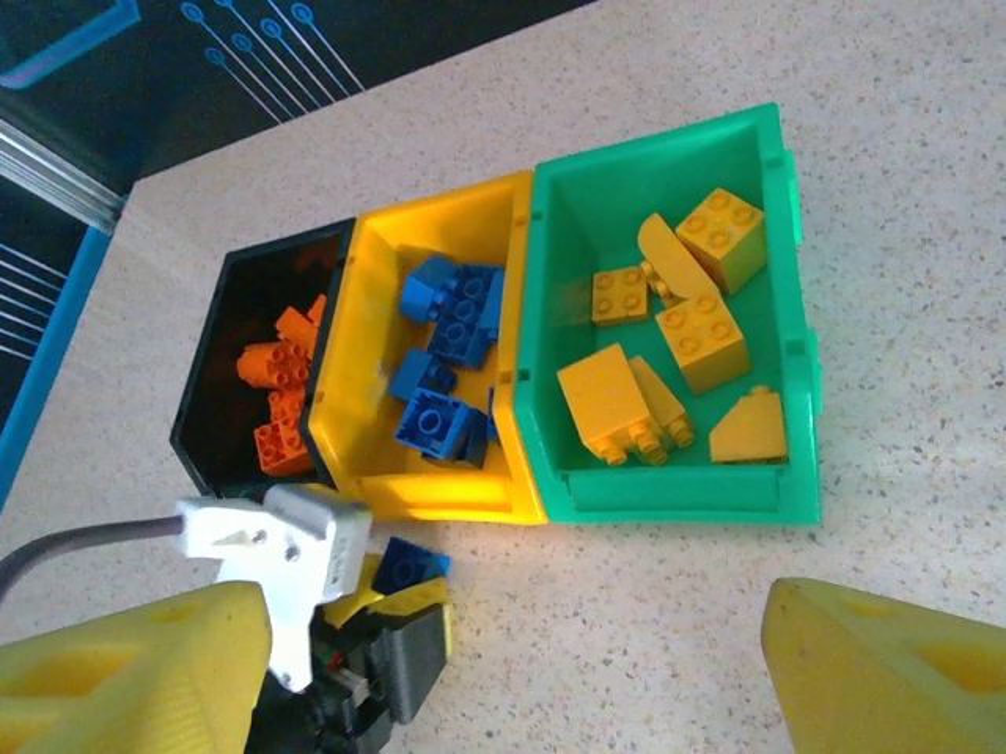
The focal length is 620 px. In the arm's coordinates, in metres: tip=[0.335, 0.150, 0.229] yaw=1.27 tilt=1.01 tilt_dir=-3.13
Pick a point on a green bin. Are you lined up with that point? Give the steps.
Green bin: pixel (676, 500)
Going straight down, the gripper lands at: (736, 667)
Error right in the image ~ -0.008 m
Error up in the image ~ 0.066 m
Image right, in the arm's axes = (cos(yaw), sin(yaw)) = (cos(1.27), sin(1.27)) = (0.296, 0.955)
Image up, in the arm's axes = (-sin(yaw), cos(yaw)) = (-0.955, 0.296)
Move = error right * image right + error up * image up = -0.008 * (0.296, 0.955) + 0.066 * (-0.955, 0.296) = (-0.065, 0.012) m
Target = tip + move = (0.335, 0.150) + (-0.065, 0.012) = (0.270, 0.162) m
Distance to move = sqrt((-0.065)**2 + 0.012**2) = 0.066 m
Lined up (within 0.02 m)? 0.066 >= 0.02, so no
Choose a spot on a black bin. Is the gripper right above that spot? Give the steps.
Black bin: pixel (212, 369)
Going straight down, the gripper lands at: (736, 667)
Error right in the image ~ -0.290 m
Error up in the image ~ 0.184 m
Image right, in the arm's axes = (cos(yaw), sin(yaw)) = (cos(1.27), sin(1.27)) = (0.296, 0.955)
Image up, in the arm's axes = (-sin(yaw), cos(yaw)) = (-0.955, 0.296)
Move = error right * image right + error up * image up = -0.290 * (0.296, 0.955) + 0.184 * (-0.955, 0.296) = (-0.262, -0.222) m
Target = tip + move = (0.335, 0.150) + (-0.262, -0.222) = (0.073, -0.072) m
Distance to move = sqrt((-0.262)**2 + (-0.222)**2) = 0.343 m
Lined up (within 0.02 m)? 0.343 >= 0.02, so no
